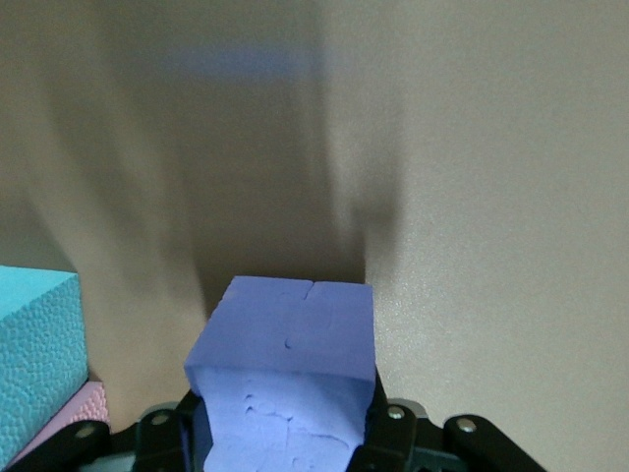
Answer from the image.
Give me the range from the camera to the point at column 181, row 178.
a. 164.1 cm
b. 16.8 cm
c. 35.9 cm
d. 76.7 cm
b
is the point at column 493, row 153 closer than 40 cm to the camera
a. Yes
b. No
a
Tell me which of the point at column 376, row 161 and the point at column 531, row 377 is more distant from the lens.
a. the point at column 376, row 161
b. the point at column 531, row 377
b
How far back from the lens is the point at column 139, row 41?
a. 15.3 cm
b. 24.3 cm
a
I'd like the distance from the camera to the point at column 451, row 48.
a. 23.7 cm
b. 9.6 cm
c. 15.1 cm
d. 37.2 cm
c
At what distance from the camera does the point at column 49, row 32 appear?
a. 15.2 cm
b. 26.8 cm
a
